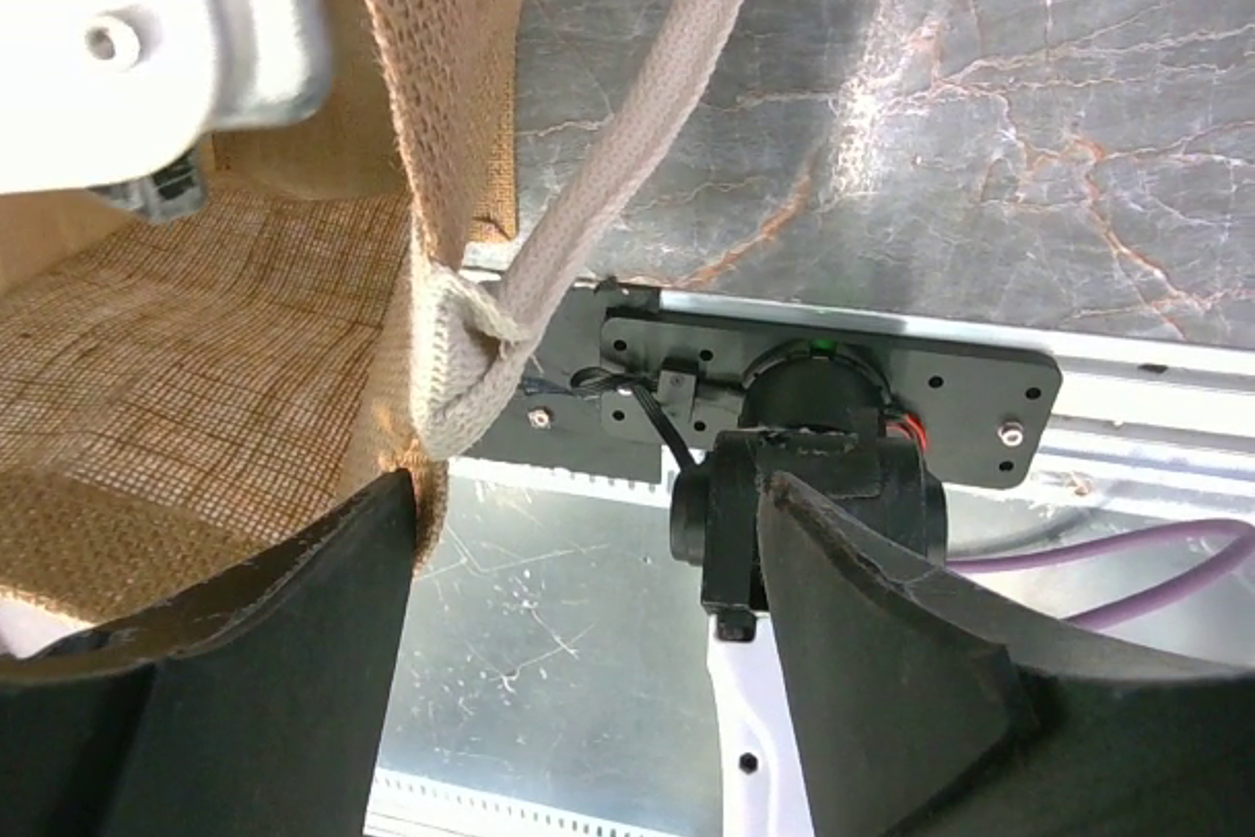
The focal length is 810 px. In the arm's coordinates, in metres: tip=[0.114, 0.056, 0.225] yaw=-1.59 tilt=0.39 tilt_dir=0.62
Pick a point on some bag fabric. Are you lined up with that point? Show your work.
Bag fabric: at (176, 390)
Where the gripper would land: (716, 167)
Error right in the picture ≈ -0.117 m
Error up in the picture ≈ -0.013 m
Picture right, in the arm's axes = (cos(yaw), sin(yaw)) = (cos(-1.59), sin(-1.59)) = (-0.019, -1.000)
Picture up, in the arm's axes = (-sin(yaw), cos(yaw)) = (1.000, -0.019)
Move = error right * picture right + error up * picture up = -0.117 * (-0.019, -1.000) + (-0.013) * (1.000, -0.019) = (-0.011, 0.117) m
Target = tip + move = (0.114, 0.056) + (-0.011, 0.117) = (0.103, 0.173) m
Length of the move = sqrt((-0.011)^2 + 0.117^2) = 0.118 m
Lined up (within 0.02 m)? 0.118 >= 0.02, so no
